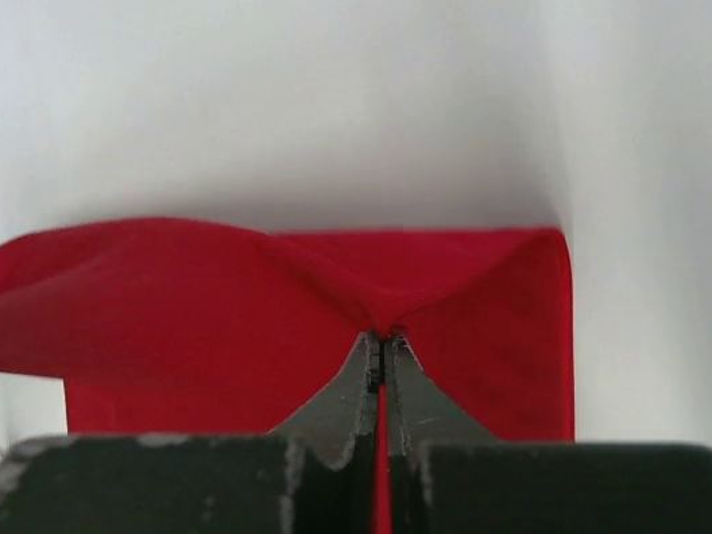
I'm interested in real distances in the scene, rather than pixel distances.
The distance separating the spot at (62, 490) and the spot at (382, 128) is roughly 13.5 inches.
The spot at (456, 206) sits 13.1 inches from the camera.
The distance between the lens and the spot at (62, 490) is 1.3 inches.
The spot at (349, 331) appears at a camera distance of 10.9 inches.
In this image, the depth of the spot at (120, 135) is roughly 19.2 inches.
